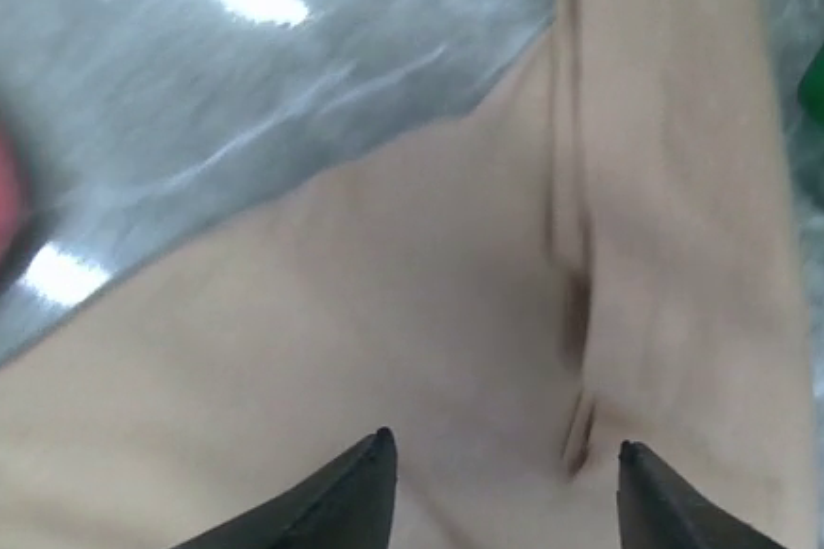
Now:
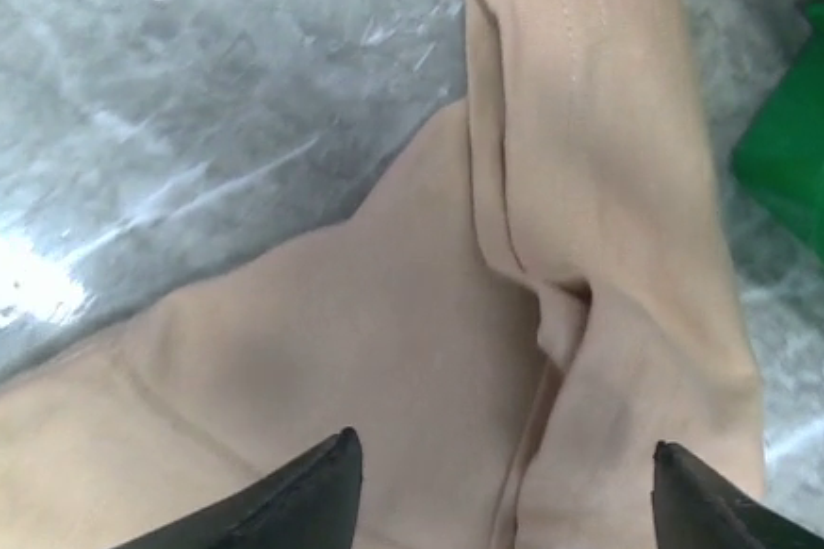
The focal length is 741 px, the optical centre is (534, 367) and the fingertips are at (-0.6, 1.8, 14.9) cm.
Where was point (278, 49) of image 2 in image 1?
out of view
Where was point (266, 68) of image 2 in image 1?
out of view
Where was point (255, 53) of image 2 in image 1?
out of view
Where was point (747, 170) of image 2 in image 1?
[813, 99]
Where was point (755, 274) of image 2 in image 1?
[819, 201]
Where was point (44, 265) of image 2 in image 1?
[215, 146]
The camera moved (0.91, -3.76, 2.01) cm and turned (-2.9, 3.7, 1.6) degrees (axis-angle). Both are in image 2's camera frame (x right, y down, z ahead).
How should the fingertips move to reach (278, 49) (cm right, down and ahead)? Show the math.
Match in image 1: out of view, so can't triangulate
Depth by eye ≈ 13.9 cm
Right of the camera = (x − centre x) × depth ÷ focal length = (278 − 534) × 13.9 ÷ 741 = -4.8 cm
Down from the camera = (y − centre y) × depth ÷ focal length = (49 − 367) × 13.9 ÷ 741 = -6.0 cm
Offset = (right, down, depth) − fingertips = (-4.8, -6.0, 13.9) − (-0.6, 1.8, 14.9) = (-4.2, -7.8, -1.0) cm
If I closed now, would that point be between the fingertips? no
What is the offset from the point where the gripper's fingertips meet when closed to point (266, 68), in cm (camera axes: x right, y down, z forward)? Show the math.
Match in image 1: out of view, so can't triangulate
Depth by eye ≈ 14.0 cm
Right of the camera = (x − centre x) × depth ÷ focal length = (266 − 534) × 14.0 ÷ 741 = -5.1 cm
Down from the camera = (y − centre y) × depth ÷ focal length = (68 − 367) × 14.0 ÷ 741 = -5.6 cm
Offset = (right, down, depth) − fingertips = (-5.1, -5.6, 14.0) − (-0.6, 1.8, 14.9) = (-4.5, -7.4, -0.9) cm
If I closed now, would that point be between the fingertips? no
